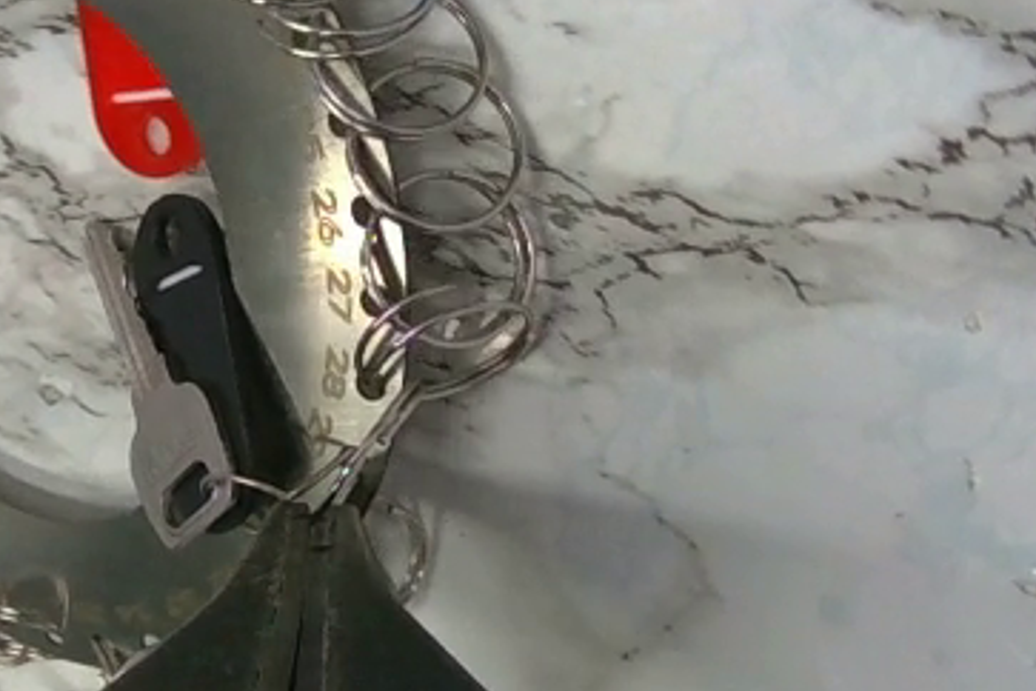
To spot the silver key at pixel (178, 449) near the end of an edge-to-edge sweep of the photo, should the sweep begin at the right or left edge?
right
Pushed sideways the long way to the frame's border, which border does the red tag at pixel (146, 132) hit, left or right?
right
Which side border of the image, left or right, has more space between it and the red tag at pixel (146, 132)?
right
